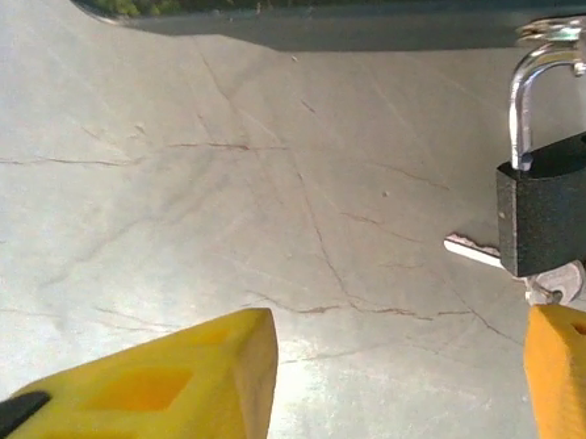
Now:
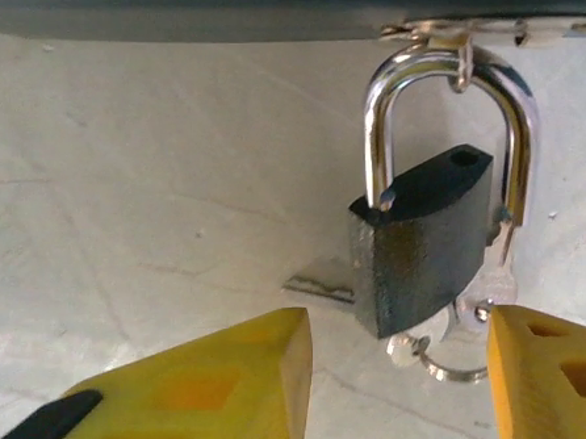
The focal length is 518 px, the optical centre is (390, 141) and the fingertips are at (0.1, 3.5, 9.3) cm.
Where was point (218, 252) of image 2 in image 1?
[398, 209]
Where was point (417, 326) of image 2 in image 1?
[550, 277]
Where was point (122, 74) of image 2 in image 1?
[340, 76]
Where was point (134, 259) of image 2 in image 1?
[339, 209]
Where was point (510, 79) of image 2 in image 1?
out of view
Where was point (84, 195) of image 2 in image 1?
[310, 160]
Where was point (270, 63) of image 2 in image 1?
[441, 67]
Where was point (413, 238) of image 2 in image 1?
[545, 194]
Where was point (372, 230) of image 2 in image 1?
[514, 184]
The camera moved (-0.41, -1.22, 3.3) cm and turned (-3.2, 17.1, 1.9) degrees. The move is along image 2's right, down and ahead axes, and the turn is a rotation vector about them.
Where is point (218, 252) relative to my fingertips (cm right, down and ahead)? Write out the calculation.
Same point in image 1: (398, 209)
Lens distortion: small
With the camera's turn undone = (398, 209) rotated by (3.2, -17.1, -1.9) degrees = (242, 184)
Parallax in y = 184 − 252 = -68 px
Pixels from centre = 184 − 141 = 43 px
Depth = (focal length × move down − pixels from centre × move ahead) / parallax = (518 × (-1.22) − 43 × 3.3) / (-68) = (-631.96 − 141.9) / (-68) = -773.86 / (-68) = 11.4 cm
Right of the camera = (x − centre x) × depth / focal length = (218 − 390) × 11.4 / 518 = -3.8 cm
Down from the camera = (y − centre y) × depth / focal length = (252 − 141) × 11.4 / 518 = 2.4 cm
Offset = (right, down, depth) − fingertips = (-3.8, 2.4, 11.4) − (0.1, 3.5, 9.3) = (-3.9, -1.1, 2.1) cm
Is that point where the fingertips would close? no
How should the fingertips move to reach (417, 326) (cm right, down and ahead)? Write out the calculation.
Same point in image 1: (550, 277)
Lens distortion: small
With the camera's turn undone = (550, 277) rotated by (3.2, -17.1, -1.9) degrees = (393, 238)
Parallax in y = 238 − 326 = -88 px
Pixels from centre = 238 − 141 = 97 px
Depth = (focal length × move down − pixels from centre × move ahead) / parallax = (518 × (-1.22) − 97 × 3.3) / (-88) = (-631.96 − 320.1) / (-88) = -952.06 / (-88) = 10.8 cm
Right of the camera = (x − centre x) × depth / focal length = (417 − 390) × 10.8 / 518 = 0.6 cm
Down from the camera = (y − centre y) × depth / focal length = (326 − 141) × 10.8 / 518 = 3.9 cm
Offset = (right, down, depth) − fingertips = (0.6, 3.9, 10.8) − (0.1, 3.5, 9.3) = (0.5, 0.4, 1.5) cm
Is that point where the fingertips would close? maybe
